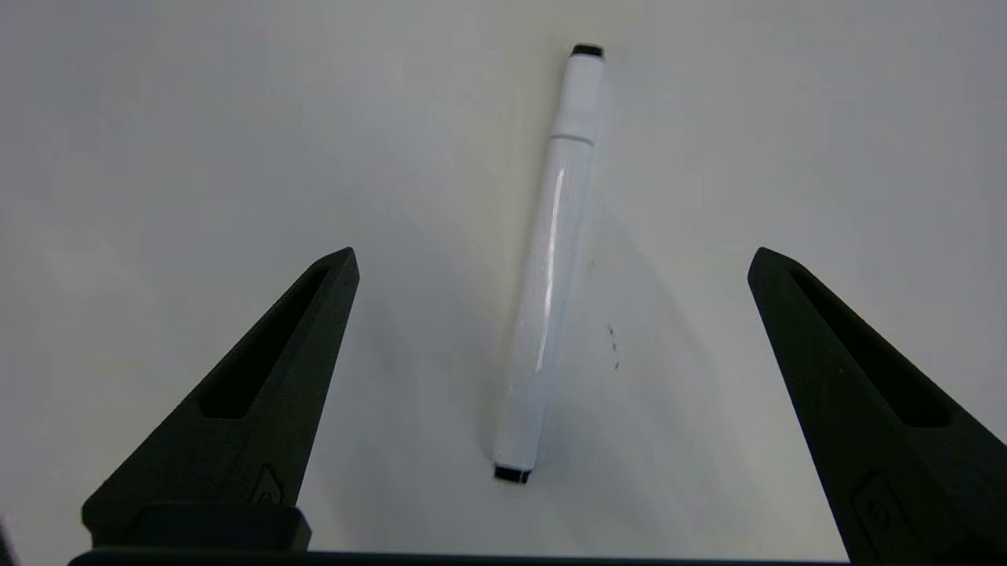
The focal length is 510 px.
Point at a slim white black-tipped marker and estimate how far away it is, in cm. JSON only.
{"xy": [551, 275], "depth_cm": 19.6}
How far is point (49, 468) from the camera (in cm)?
17.5
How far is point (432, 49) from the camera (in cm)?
22.1
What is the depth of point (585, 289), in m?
0.197
